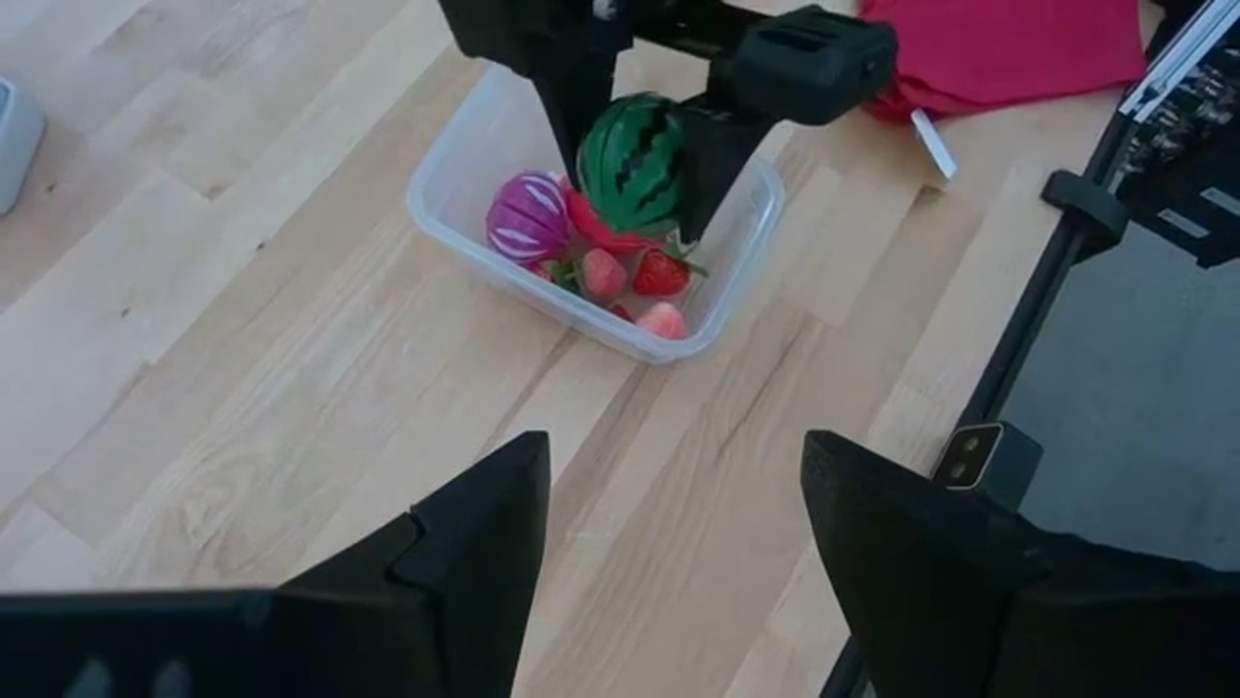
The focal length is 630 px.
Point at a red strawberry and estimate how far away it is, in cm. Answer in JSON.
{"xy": [605, 278], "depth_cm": 36.8}
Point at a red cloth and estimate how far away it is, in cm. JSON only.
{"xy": [996, 55], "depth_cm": 44.4}
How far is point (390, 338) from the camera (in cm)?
37.7
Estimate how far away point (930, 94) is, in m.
0.413
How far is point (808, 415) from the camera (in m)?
0.380
